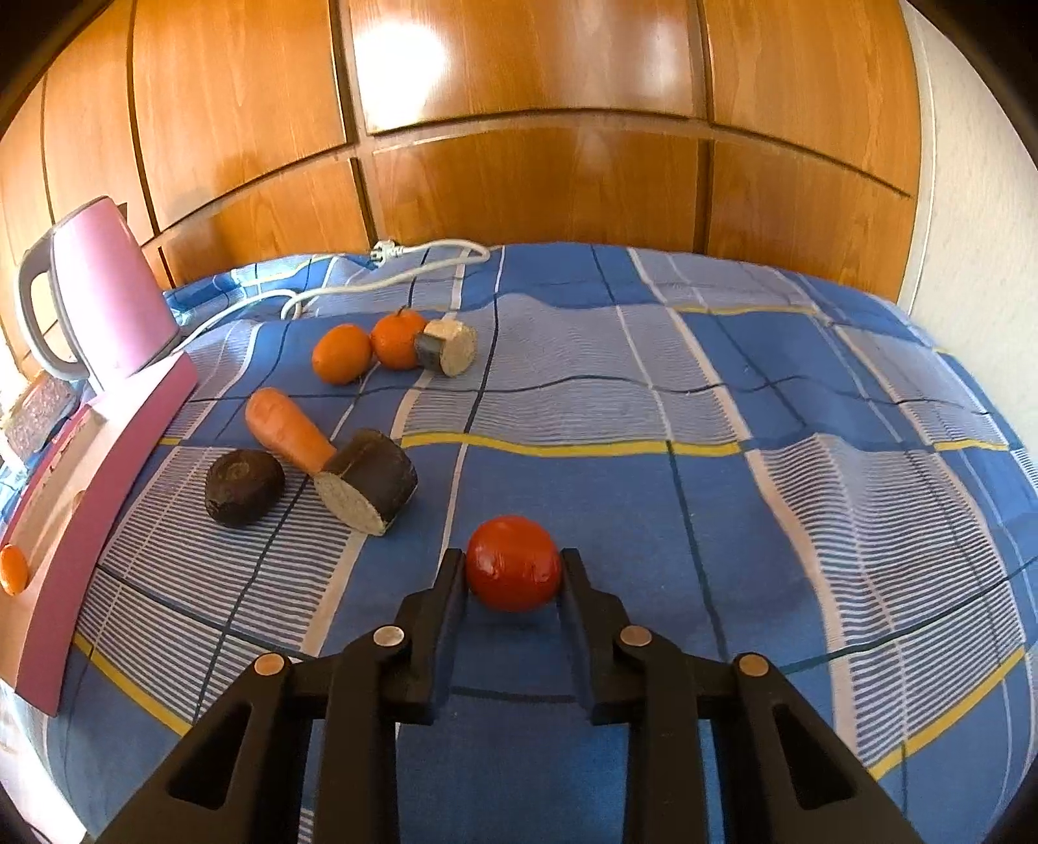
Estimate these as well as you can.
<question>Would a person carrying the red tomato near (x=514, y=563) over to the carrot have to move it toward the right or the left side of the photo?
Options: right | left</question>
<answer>left</answer>
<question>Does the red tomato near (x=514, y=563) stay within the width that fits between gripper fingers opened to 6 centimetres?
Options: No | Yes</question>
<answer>Yes</answer>
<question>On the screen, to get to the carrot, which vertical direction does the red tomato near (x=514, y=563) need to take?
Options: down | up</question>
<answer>up</answer>
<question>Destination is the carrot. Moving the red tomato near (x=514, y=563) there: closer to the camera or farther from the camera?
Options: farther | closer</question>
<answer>farther</answer>
